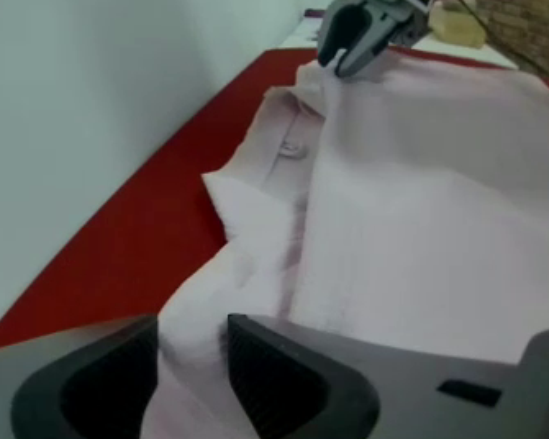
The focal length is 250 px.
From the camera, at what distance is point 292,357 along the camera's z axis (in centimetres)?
7.1

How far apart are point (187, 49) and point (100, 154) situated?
0.704 ft

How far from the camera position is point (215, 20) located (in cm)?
34.6

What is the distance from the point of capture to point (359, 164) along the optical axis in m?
0.207

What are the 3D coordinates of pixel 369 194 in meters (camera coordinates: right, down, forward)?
(0.070, -0.018, 0.187)

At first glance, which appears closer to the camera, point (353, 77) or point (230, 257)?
point (230, 257)

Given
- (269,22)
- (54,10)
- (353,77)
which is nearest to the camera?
(54,10)

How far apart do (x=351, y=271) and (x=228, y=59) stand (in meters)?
0.433

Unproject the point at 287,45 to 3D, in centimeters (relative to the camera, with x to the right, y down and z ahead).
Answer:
(5.9, -44.9, 57.6)

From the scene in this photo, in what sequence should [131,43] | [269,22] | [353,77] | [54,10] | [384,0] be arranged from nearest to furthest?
[54,10]
[131,43]
[384,0]
[353,77]
[269,22]

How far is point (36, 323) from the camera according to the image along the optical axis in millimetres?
126

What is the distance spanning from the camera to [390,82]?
1.048ft

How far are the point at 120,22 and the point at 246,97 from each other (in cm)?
21.6

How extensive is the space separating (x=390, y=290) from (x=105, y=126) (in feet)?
0.901

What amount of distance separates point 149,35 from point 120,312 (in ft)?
0.997

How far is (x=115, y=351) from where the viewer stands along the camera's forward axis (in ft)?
0.201

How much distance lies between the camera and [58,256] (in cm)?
16.8

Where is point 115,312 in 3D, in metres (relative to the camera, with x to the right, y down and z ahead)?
(-0.106, 0.069, 0.144)

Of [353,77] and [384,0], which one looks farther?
[353,77]

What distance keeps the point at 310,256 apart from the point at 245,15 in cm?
54.8

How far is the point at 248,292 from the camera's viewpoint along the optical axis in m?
0.129

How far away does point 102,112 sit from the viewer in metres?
0.190

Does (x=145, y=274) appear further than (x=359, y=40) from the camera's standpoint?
No
